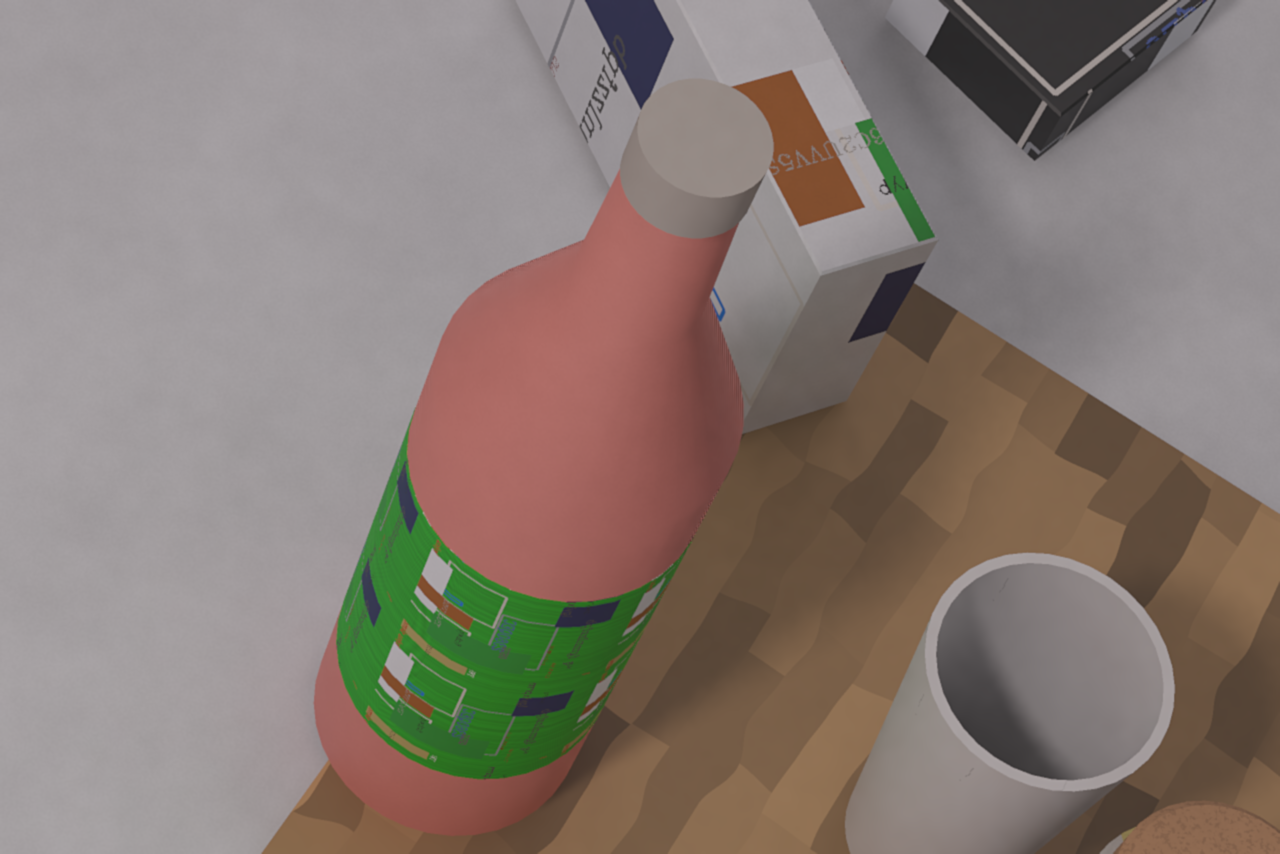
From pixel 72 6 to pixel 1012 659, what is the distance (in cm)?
35.2

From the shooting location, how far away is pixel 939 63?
1226 mm

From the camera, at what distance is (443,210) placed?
1.162 metres

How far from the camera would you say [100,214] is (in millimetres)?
1134

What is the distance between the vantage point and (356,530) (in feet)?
3.621

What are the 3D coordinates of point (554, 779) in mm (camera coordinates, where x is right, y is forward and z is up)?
(-23, 1057, -97)

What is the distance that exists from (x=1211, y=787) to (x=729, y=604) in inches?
5.95

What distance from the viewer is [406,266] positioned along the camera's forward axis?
1149 mm

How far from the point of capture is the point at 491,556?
92.4 centimetres

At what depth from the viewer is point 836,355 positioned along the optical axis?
112.2cm

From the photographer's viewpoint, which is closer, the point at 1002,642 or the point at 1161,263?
the point at 1002,642

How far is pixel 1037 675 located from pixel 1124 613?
0.047m

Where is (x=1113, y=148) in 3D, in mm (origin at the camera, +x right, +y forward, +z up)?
(151, 1230, 89)

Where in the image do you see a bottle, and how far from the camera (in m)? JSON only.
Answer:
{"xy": [547, 488], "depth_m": 0.897}

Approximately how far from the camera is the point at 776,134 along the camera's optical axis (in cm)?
108.1

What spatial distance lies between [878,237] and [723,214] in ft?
0.828

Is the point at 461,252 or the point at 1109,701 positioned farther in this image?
the point at 461,252

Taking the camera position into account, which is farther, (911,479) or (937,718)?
(911,479)
